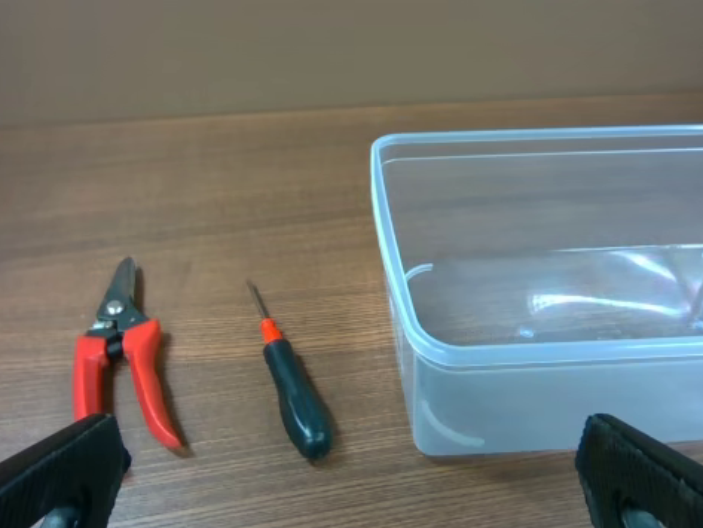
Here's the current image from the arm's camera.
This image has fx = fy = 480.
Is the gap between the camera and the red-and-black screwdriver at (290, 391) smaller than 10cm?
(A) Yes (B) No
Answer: B
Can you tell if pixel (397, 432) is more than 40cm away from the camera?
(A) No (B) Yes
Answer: A
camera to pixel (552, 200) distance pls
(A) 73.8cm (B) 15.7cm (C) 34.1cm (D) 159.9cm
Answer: C
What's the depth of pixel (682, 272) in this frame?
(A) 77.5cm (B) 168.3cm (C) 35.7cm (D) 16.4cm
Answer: C
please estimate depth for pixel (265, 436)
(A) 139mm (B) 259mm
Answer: B
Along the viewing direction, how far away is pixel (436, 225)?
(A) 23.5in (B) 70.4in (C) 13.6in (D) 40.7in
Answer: C
